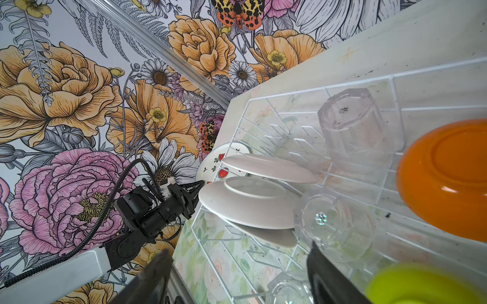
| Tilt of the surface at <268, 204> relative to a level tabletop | 60° |
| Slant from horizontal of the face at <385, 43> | 0° |
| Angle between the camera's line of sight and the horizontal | 33° |
